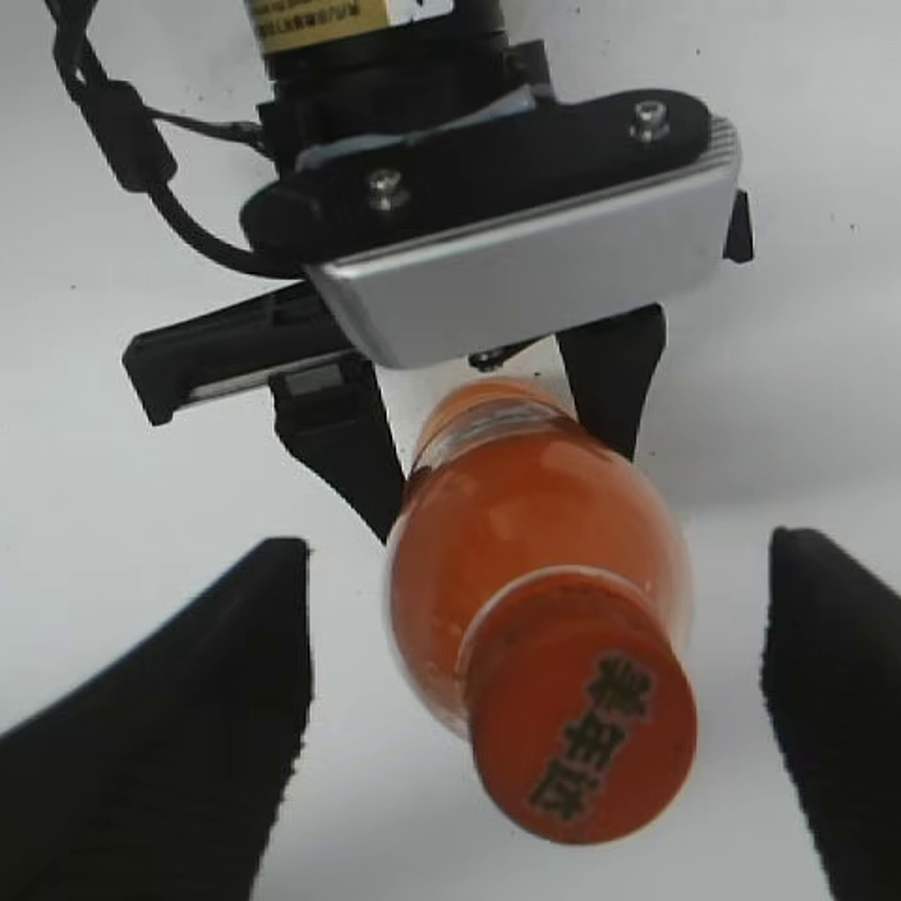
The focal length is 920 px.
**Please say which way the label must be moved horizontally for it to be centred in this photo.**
right

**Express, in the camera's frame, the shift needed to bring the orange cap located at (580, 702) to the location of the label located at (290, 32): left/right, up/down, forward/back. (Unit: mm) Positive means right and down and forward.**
-59, -116, 77

